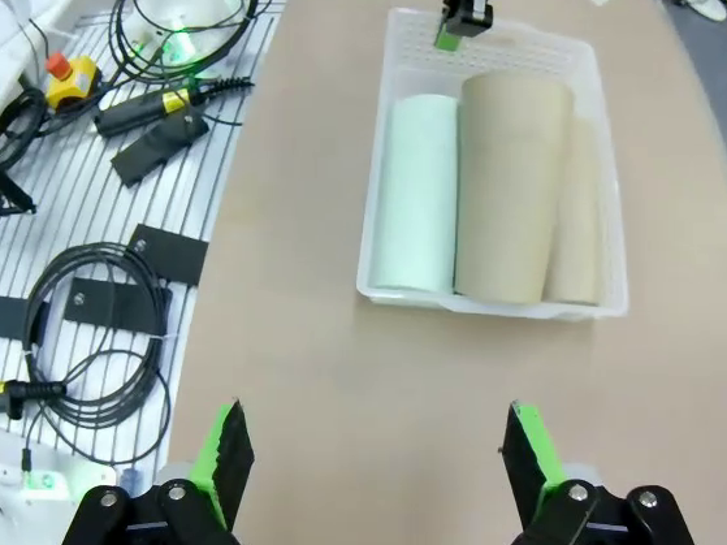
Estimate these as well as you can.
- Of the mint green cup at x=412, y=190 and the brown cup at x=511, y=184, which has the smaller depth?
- The closer one is the brown cup.
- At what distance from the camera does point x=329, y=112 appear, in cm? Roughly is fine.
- Roughly 49 centimetres.
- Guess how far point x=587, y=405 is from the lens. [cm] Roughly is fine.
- Around 37 centimetres.
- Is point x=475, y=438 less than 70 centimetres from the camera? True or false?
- true
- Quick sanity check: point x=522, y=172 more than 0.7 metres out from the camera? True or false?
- false
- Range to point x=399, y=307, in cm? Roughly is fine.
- It's roughly 40 centimetres from the lens.
